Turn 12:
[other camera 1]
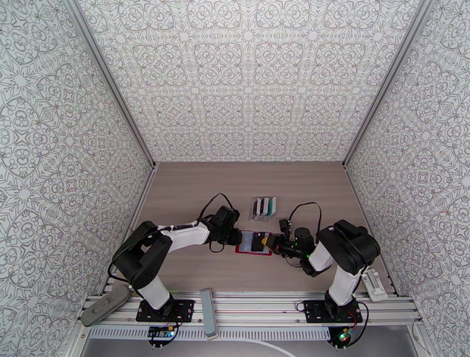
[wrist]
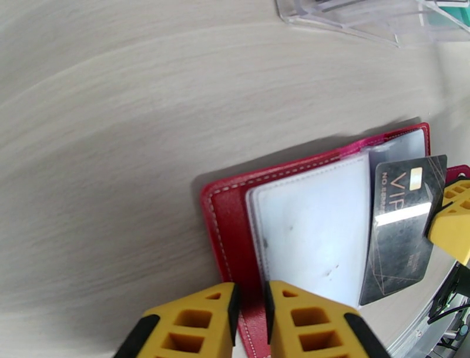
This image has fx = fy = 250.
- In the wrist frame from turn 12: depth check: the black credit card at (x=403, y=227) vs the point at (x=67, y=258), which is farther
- The black credit card at (x=403, y=227)
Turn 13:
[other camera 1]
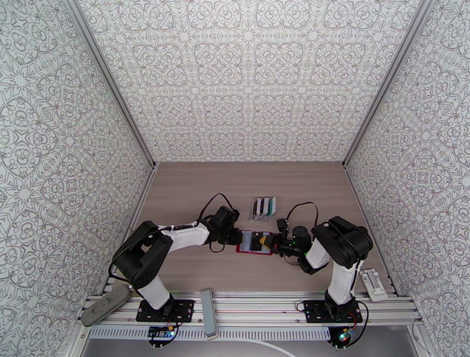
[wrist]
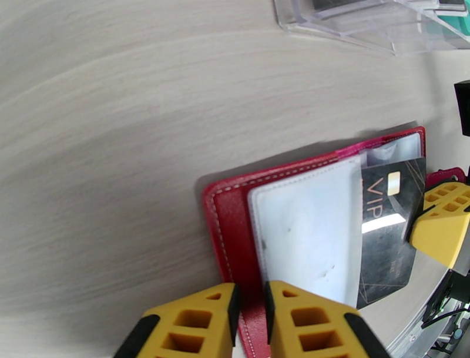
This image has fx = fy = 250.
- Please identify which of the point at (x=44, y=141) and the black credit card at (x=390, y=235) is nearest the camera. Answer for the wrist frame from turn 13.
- The point at (x=44, y=141)
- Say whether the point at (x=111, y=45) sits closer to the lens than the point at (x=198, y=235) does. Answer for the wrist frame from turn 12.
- Yep
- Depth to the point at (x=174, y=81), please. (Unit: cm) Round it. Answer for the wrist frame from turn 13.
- About 7 cm
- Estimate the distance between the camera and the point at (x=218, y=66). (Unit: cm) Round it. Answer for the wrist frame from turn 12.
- About 8 cm
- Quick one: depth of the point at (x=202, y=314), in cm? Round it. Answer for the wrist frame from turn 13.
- About 7 cm
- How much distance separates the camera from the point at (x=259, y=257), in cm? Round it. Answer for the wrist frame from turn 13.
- About 9 cm
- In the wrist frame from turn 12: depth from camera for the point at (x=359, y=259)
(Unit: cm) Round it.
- About 11 cm
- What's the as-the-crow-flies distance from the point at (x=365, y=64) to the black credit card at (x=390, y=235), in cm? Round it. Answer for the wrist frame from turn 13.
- About 9 cm
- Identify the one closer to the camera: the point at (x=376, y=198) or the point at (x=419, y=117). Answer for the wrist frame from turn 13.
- The point at (x=376, y=198)
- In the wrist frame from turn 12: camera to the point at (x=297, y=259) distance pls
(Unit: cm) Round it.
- About 9 cm
